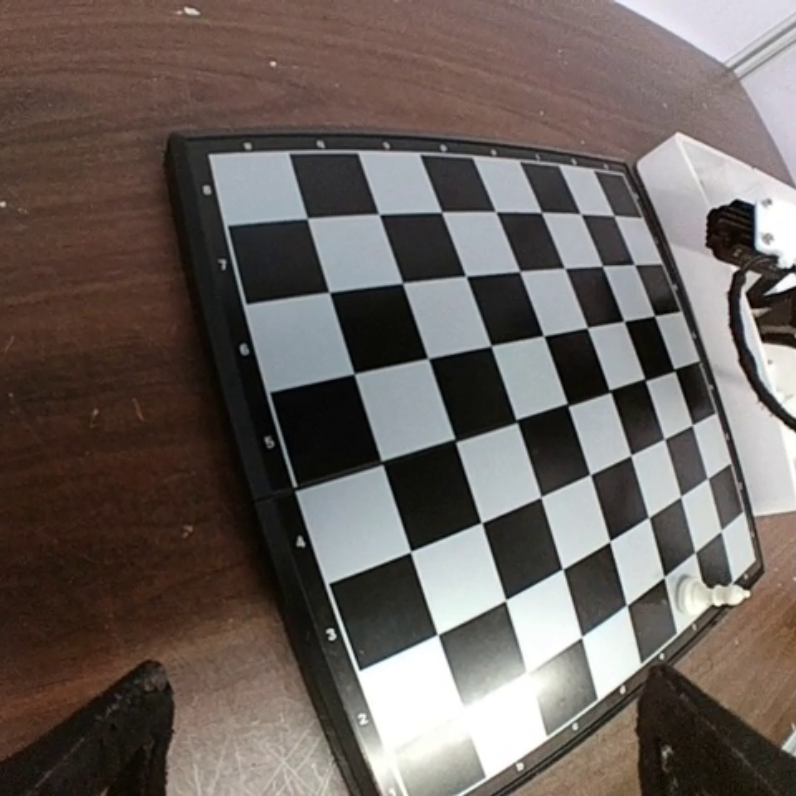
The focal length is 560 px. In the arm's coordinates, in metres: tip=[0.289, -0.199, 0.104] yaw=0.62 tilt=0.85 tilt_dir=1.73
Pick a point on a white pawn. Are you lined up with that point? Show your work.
White pawn: pixel (697, 596)
Spot straight below the gripper: (278, 646)
Offset right in the image ≈ 0.196 m
Offset up in the image ≈ 0.011 m
Image right, in the arm's axes = (cos(yaw), sin(yaw)) = (cos(0.62), sin(0.62)) = (0.814, 0.581)
Image up, in the arm's axes = (-sin(yaw), cos(yaw)) = (-0.581, 0.814)
Move = offset right × image right + offset up × image up = 0.196 × (0.814, 0.581) + 0.011 × (-0.581, 0.814) = (0.153, 0.123) m
Target = tip + move = (0.289, -0.199) + (0.153, 0.123) = (0.442, -0.076) m
Distance to move = √(0.153² + 0.123²) = 0.196 m
Lined up (within 0.02 m)? 0.196 ≥ 0.02, so no
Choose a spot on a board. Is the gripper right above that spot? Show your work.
Board: pixel (488, 455)
Spot straight below the gripper: (278, 646)
Offset right in the image ≈ 0.073 m
Offset up in the image ≈ 0.072 m
Image right, in the arm's axes = (cos(yaw), sin(yaw)) = (cos(0.62), sin(0.62)) = (0.814, 0.581)
Image up, in the arm's axes = (-sin(yaw), cos(yaw)) = (-0.581, 0.814)
Move = offset right × image right + offset up × image up = 0.073 × (0.814, 0.581) + 0.072 × (-0.581, 0.814) = (0.018, 0.101) m
Target = tip + move = (0.289, -0.199) + (0.018, 0.101) = (0.307, -0.098) m
Distance to move = √(0.018² + 0.101²) = 0.103 m
Lined up (within 0.02 m)? 0.103 ≥ 0.02, so no
